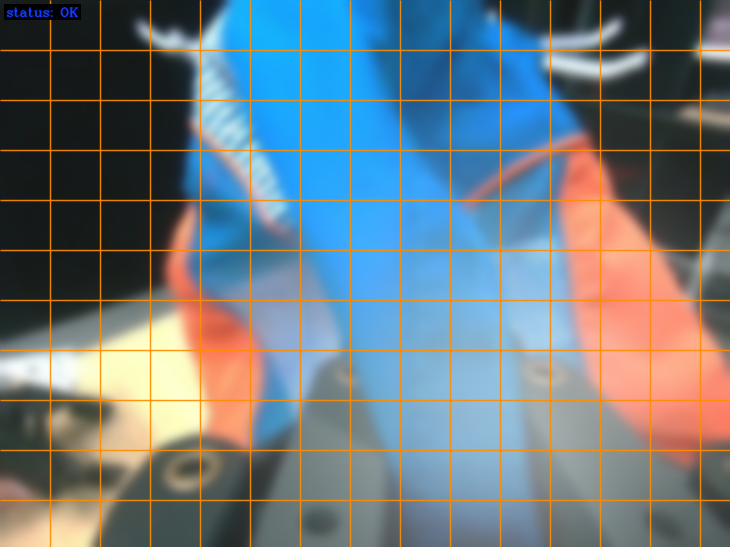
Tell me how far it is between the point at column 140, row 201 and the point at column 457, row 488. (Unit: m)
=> 1.60 meters
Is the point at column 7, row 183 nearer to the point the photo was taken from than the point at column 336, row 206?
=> nope
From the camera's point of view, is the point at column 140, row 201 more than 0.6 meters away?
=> yep
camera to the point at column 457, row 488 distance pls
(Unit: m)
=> 0.06 meters
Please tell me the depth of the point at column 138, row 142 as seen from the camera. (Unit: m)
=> 1.41 meters
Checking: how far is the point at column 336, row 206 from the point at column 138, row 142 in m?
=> 1.53 meters
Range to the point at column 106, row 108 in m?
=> 1.32 meters
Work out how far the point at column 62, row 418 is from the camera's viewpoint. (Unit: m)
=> 0.55 meters
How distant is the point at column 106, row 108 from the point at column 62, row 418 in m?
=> 1.04 meters
